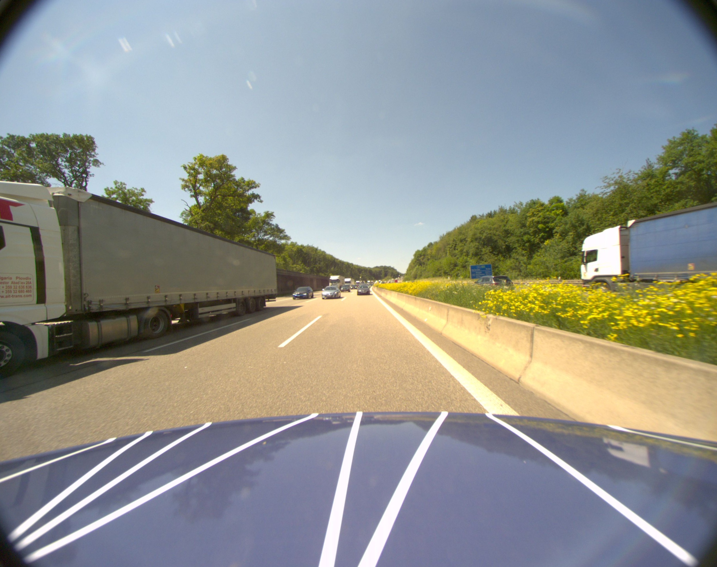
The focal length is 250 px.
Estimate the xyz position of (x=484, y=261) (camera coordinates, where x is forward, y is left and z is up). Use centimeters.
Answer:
(6490, -3212, 640)

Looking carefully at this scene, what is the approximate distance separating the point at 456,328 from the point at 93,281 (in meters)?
9.17

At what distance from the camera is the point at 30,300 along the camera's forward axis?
5120 mm

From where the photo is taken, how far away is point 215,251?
11563mm

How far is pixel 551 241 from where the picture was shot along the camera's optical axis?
41.7 metres

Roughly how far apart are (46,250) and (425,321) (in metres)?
10.0

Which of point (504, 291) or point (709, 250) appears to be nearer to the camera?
point (504, 291)

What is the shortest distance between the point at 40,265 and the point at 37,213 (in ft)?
3.98

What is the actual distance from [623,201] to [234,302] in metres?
47.2

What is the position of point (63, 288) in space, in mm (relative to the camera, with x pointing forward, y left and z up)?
(5667, 6681, -50)

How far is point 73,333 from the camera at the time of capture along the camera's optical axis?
5.87 metres

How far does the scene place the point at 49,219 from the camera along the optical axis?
18.1ft

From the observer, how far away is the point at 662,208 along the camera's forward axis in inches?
1312

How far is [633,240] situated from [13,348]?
853 inches

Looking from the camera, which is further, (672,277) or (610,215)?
(610,215)

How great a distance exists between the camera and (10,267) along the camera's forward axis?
4.85m

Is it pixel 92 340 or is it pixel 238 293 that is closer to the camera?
pixel 92 340

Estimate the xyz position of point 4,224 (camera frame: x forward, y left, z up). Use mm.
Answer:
(4818, 6800, 1183)

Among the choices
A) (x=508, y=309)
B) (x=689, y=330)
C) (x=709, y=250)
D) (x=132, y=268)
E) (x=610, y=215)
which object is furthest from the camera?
(x=610, y=215)

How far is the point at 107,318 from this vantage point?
7.43m

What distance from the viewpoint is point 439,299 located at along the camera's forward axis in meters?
9.27

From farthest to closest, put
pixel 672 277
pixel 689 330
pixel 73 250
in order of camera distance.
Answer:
pixel 672 277 → pixel 73 250 → pixel 689 330

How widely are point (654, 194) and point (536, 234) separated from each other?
812 inches
